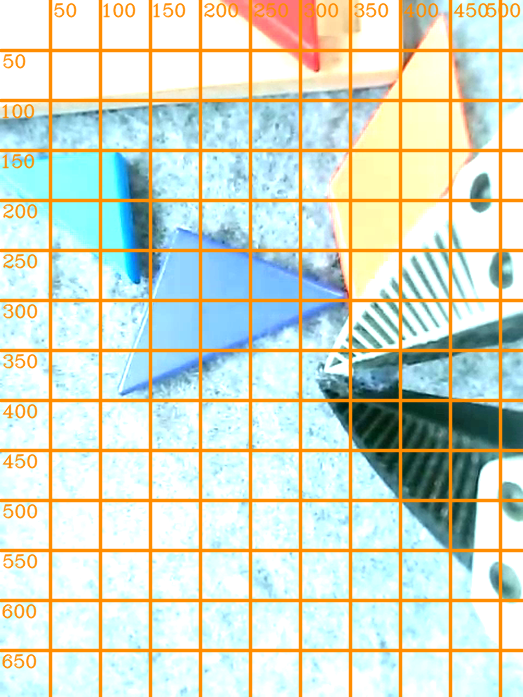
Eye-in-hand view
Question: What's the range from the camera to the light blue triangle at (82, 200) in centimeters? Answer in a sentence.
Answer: The light blue triangle at (82, 200) appears at a camera distance of 12.7 centimetres.

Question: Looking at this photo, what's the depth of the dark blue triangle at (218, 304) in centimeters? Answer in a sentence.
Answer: Relative to the camera, the dark blue triangle at (218, 304) sits at a depth of 12.6 centimetres.

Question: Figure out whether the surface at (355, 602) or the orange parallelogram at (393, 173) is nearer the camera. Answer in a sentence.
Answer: Measured from the camera, the closer of the orange parallelogram at (393, 173) and the surface at (355, 602) is the orange parallelogram at (393, 173).

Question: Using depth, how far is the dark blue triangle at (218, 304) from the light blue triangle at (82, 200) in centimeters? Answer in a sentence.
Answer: Taking depth into account, the dark blue triangle at (218, 304) and the light blue triangle at (82, 200) are 4.4 centimetres apart.

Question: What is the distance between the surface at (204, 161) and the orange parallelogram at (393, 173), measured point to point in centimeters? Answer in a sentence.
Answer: The distance from the surface at (204, 161) to the orange parallelogram at (393, 173) is 5.0 centimetres.

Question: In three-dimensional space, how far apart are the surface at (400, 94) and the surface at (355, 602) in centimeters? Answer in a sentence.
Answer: The direct distance between the surface at (400, 94) and the surface at (355, 602) works out to 13.5 centimetres.

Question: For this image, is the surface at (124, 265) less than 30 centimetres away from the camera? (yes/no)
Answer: Yes

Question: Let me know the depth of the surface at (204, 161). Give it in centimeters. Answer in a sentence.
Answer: The surface at (204, 161) appears at a camera distance of 13.3 centimetres.

